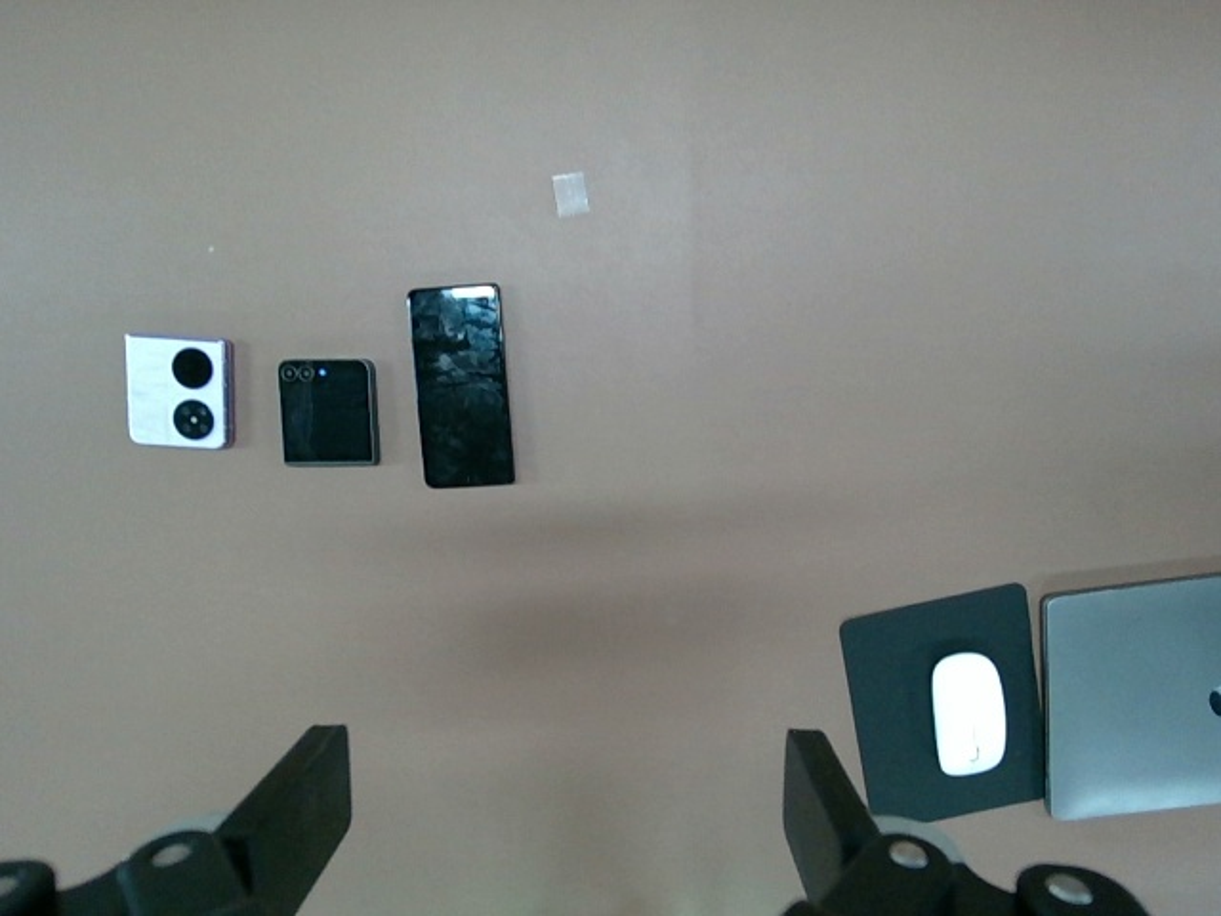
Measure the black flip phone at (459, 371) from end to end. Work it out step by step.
Real size ≈ 15.7 cm
Endpoints: (452, 286), (470, 485)
Apparent size = √((470 - 452)² + (485 - 286)²) = 200 px
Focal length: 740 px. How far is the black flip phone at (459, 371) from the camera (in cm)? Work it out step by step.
Depth = focal length · real size / apparent size = 740 · 15.7 / 200 = 58.1 cm
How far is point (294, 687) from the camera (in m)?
0.63
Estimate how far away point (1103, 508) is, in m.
0.61
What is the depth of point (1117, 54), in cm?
55.2
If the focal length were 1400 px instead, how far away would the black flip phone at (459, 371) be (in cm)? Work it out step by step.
Depth = focal length · real size / apparent size = 1400 · 15.7 / 200 = 109.9 cm
